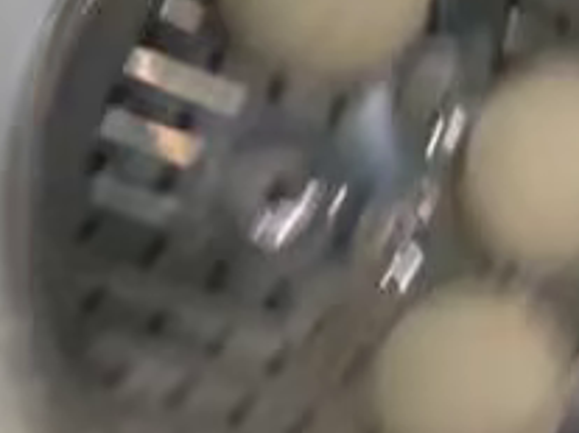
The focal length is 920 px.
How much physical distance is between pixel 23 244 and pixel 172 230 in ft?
0.190

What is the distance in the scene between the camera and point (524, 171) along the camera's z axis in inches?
13.71

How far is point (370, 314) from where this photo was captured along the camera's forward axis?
1.203 ft

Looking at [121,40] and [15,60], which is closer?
[121,40]

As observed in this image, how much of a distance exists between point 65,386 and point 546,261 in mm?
187

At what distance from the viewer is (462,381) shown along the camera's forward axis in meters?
0.336

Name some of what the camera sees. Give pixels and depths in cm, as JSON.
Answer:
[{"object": "steamer", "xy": [158, 205], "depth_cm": 33.9}]

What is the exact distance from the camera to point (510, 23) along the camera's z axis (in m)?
0.378

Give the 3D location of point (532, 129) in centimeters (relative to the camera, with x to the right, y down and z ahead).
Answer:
(8.8, -3.0, 35.0)

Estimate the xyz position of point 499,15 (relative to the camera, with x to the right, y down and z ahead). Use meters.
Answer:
(0.080, -0.076, 0.377)

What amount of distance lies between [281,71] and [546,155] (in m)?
0.101

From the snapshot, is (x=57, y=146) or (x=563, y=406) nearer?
(x=57, y=146)

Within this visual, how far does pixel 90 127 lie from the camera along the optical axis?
32.9cm

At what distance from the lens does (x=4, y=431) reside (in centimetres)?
46.3

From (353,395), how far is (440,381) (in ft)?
0.140

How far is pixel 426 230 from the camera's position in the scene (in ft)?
1.222

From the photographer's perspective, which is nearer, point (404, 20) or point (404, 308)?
point (404, 20)

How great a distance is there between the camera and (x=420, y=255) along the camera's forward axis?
0.372m
